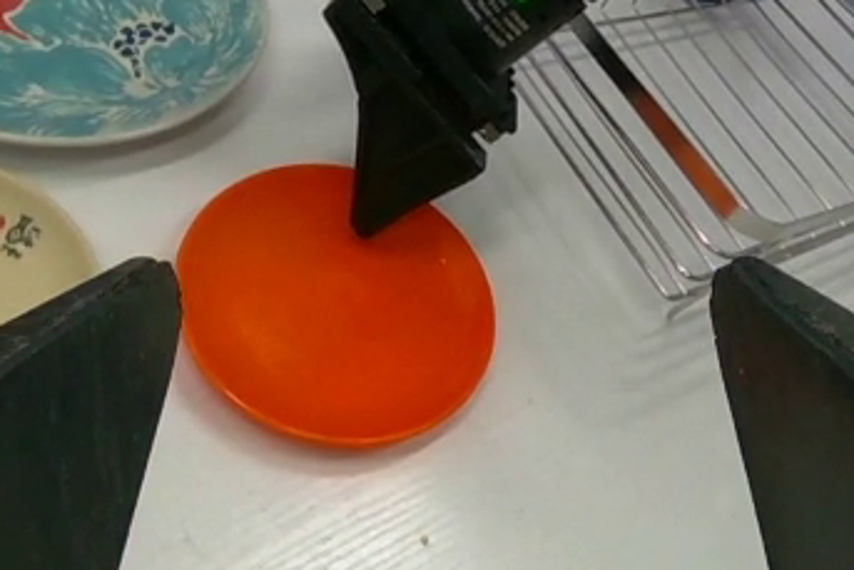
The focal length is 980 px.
Q: Would the part of the red flowered plate at pixel x=38, y=1 be in the half of this photo touching the neighbouring image if the neighbour went on the right?
A: No
Q: To centre the red flowered plate at pixel x=38, y=1 in the next shot, should the wrist yaw left or right?
A: Left
